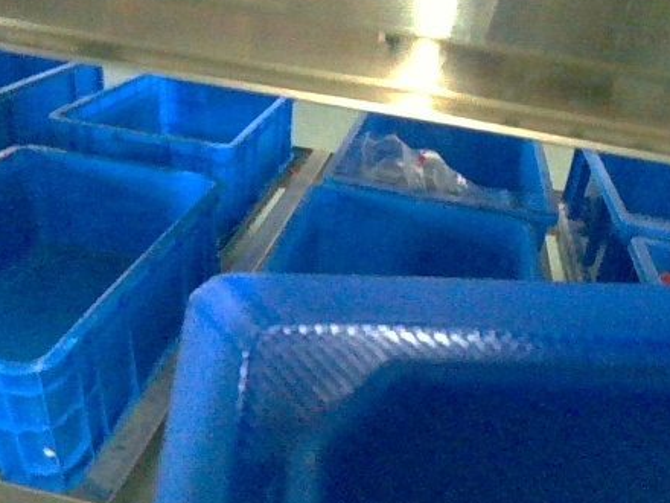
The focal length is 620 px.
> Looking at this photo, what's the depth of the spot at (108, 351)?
Approximately 0.636 m.
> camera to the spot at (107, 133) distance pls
I'd say 1.014 m.
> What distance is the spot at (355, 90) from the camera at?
Close to 0.268 m.
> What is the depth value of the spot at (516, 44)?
The spot at (516, 44) sits about 0.235 m away.
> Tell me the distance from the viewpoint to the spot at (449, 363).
I'd estimate 0.114 m.
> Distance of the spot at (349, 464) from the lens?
Around 0.095 m.
